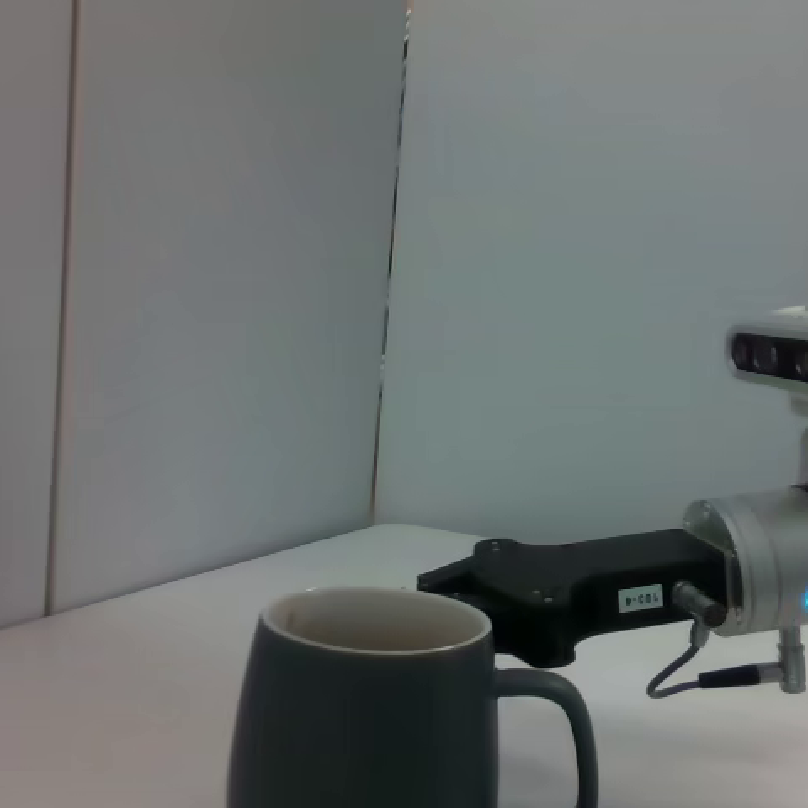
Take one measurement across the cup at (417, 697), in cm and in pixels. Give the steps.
Actual size ≈ 11.5 cm
Edge pixels: (239, 697), (581, 697)
Size in the image = 581 - 239 = 342 px
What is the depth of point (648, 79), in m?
0.88
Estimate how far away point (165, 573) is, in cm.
70.3
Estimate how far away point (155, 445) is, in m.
0.68
